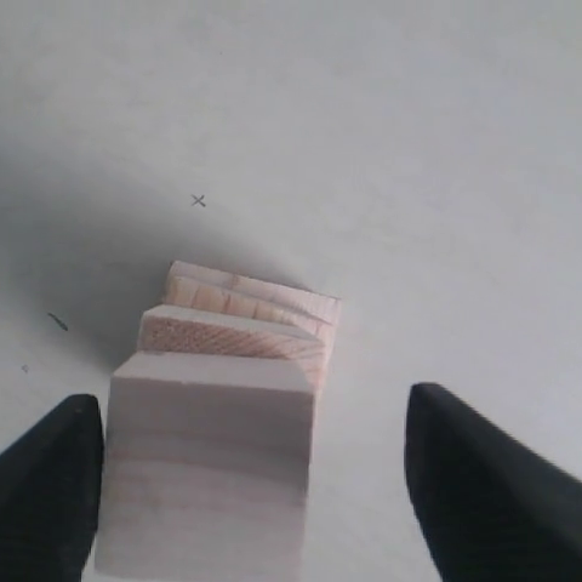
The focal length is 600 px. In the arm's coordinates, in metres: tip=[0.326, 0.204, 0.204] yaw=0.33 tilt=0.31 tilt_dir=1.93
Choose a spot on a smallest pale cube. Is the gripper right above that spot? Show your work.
Smallest pale cube: at (204, 494)
Where the gripper would land: (252, 434)
Error right in the image ≈ -0.009 m
Error up in the image ≈ -0.011 m
Image right, in the arm's axes = (cos(yaw), sin(yaw)) = (cos(0.33), sin(0.33)) = (0.946, 0.324)
Image up, in the arm's axes = (-sin(yaw), cos(yaw)) = (-0.324, 0.946)
Move = error right × image right + error up × image up = -0.009 × (0.946, 0.324) + (-0.011) × (-0.324, 0.946) = (-0.005, -0.013) m
Goal = tip + move = (0.326, 0.204) + (-0.005, -0.013) = (0.321, 0.191) m
Length of the move = √((-0.005)² + (-0.013)²) = 0.014 m
Lined up (within 0.02 m)? 0.014 < 0.02, so yes
